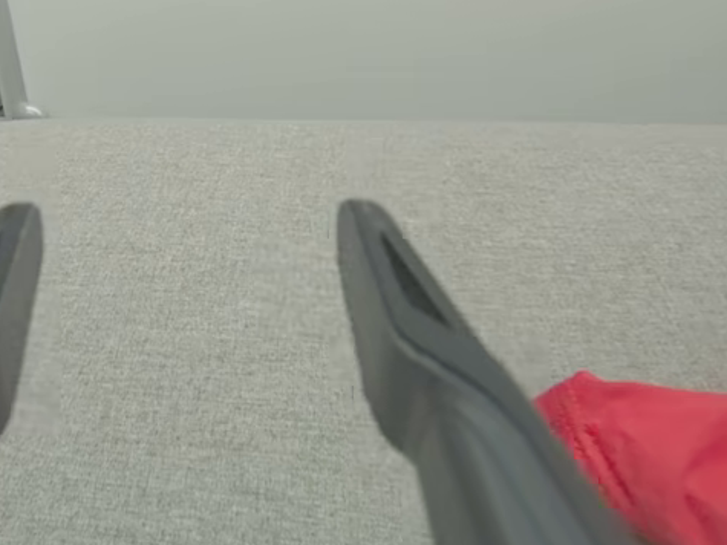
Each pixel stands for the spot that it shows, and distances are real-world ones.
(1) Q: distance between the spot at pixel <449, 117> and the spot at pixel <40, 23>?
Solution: 39.2 centimetres
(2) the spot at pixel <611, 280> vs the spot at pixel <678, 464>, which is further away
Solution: the spot at pixel <611, 280>
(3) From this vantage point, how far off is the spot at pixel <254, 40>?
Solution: 65.7 centimetres
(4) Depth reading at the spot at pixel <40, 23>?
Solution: 64.3 centimetres
